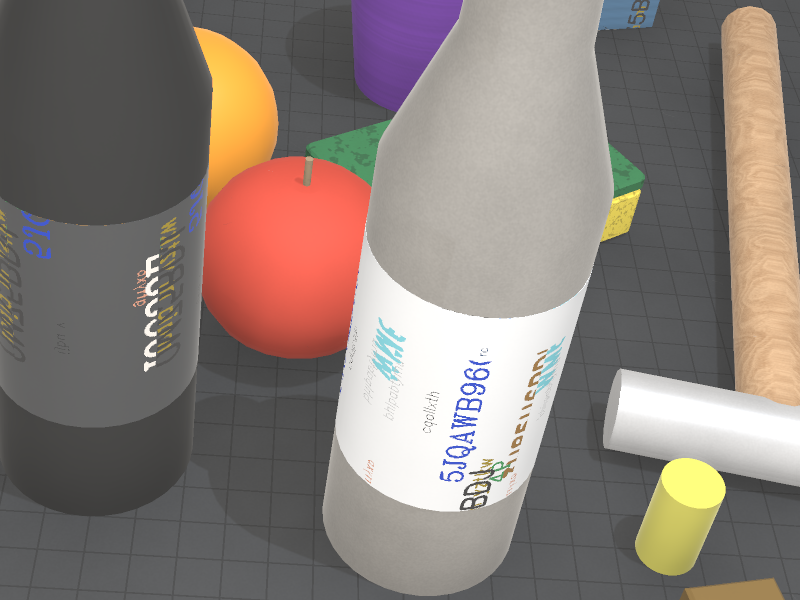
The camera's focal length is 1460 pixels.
1. Quick one: depth of point (366, 133)? Round it.
Approx. 55 cm
2. Give me the range from the camera to the cylinder at (679, 516). Round it.
Approx. 44 cm
3. Determine whether point (660, 434) is located at a distance greater than 110 cm from the camera.
No
